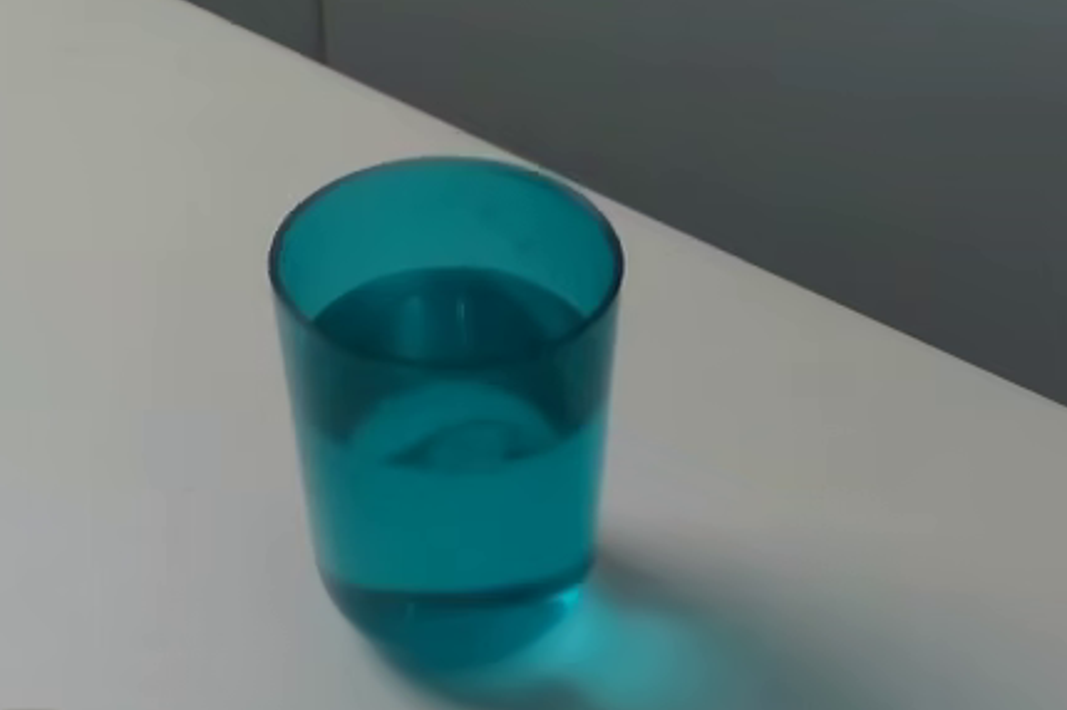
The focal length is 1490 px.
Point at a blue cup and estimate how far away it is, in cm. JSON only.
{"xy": [445, 284], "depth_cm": 33.3}
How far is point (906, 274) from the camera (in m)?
0.627
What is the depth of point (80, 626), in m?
0.342
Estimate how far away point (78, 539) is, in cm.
36.0
